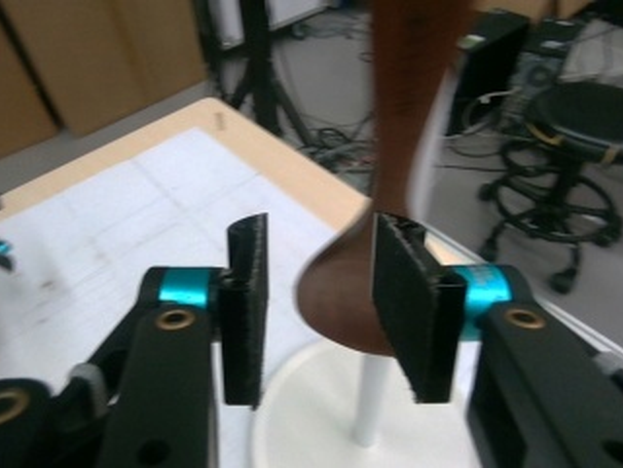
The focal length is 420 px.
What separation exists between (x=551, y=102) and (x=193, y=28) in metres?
1.578

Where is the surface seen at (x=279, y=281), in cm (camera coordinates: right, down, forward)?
(-4.0, 5.8, 51.4)

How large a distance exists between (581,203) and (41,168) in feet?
6.758

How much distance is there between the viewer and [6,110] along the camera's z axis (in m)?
1.646

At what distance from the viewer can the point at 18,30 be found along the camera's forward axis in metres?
1.467

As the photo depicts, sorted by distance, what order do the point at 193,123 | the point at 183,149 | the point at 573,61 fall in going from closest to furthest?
the point at 183,149, the point at 193,123, the point at 573,61

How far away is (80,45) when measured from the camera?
164.2cm

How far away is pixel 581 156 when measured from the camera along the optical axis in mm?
995

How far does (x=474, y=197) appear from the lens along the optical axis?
156.1 cm

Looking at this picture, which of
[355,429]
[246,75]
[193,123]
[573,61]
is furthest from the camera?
[573,61]

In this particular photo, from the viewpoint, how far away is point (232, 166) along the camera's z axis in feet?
2.190

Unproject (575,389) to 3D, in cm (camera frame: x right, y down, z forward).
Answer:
(3.1, 1.8, 5.3)

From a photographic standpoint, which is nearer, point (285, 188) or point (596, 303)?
point (285, 188)

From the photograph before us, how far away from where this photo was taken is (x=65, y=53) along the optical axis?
161.4 centimetres

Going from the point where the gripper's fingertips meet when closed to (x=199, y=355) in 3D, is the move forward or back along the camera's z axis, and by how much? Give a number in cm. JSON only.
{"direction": "back", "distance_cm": 5.6}

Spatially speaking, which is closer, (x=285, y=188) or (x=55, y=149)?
(x=285, y=188)

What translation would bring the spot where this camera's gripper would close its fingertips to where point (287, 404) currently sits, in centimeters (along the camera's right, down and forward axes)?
(-2.3, 15.6, 28.9)

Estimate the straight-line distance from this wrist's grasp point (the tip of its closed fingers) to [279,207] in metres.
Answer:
0.493

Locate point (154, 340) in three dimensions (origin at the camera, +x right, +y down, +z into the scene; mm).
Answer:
(-23, 15, 59)

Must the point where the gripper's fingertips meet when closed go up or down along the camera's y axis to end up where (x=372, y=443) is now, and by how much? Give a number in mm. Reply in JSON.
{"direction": "down", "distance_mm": 175}

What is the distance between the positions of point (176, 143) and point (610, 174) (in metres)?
1.629

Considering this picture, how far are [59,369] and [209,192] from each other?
308 millimetres

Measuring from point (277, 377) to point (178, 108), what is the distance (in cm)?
185.4

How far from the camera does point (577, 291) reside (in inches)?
51.43

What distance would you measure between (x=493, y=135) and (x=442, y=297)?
1.911 metres

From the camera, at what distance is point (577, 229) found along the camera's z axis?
4.615ft

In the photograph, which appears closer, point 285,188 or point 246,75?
point 285,188
